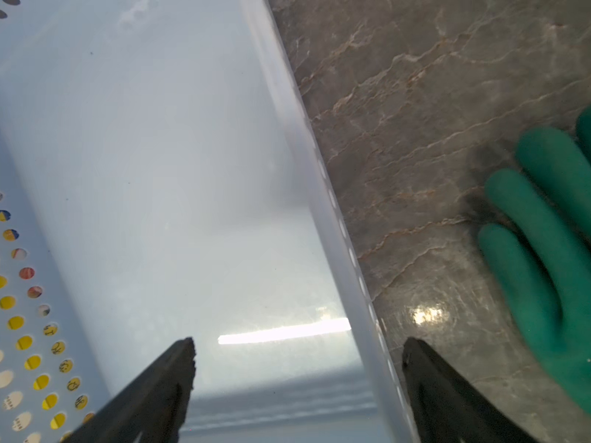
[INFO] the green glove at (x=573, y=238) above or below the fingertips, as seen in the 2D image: above
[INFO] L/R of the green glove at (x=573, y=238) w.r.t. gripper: right
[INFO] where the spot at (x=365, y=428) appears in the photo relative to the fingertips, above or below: below
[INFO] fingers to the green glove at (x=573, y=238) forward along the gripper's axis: 2.7 centimetres
